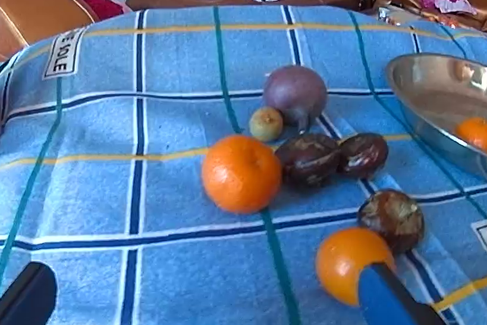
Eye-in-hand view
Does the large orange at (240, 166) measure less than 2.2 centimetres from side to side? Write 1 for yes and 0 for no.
0
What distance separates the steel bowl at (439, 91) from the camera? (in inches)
13.7 inches
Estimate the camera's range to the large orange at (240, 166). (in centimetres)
20.0 centimetres
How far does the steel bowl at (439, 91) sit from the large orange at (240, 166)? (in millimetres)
299 millimetres
